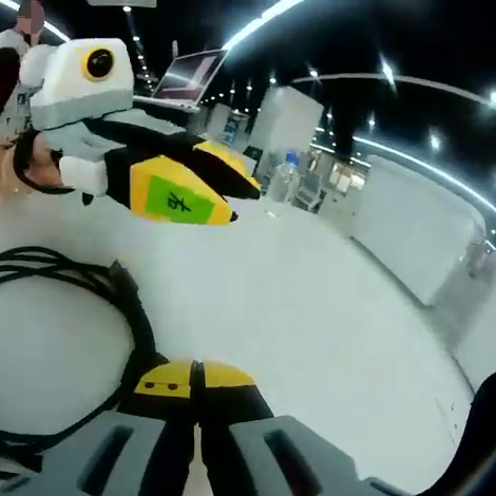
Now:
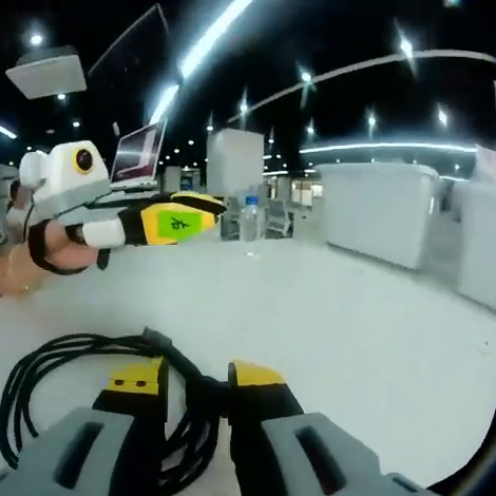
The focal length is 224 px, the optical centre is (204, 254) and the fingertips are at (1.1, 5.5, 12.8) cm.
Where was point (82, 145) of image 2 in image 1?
[107, 44]
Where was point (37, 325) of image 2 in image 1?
[10, 230]
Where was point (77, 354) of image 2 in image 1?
[31, 272]
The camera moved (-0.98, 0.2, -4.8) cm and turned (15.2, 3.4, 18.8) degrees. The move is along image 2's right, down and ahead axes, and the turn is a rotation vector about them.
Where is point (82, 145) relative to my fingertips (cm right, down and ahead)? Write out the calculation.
In image 1: (107, 44)
Lens distortion: too large to triangulate
Depth by eye: about 17.4 cm
Right of the camera: about -11.7 cm
Down from the camera: about -10.5 cm
From the fingertips = (right, down, depth) - fingertips = (-11.7, -10.5, 17.4) - (1.1, 5.5, 12.8) = (-12.8, -16.0, 4.6) cm
Between the fingers? no
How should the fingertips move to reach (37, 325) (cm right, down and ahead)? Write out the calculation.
In image 1: (10, 230)
Lens distortion: too large to triangulate
Depth by eye: about 19.4 cm
Right of the camera: about -19.1 cm
Down from the camera: about 8.2 cm
From the fingertips = (right, down, depth) - fingertips = (-19.1, 8.2, 19.4) - (1.1, 5.5, 12.8) = (-20.2, 2.7, 6.6) cm
Between the fingers? no
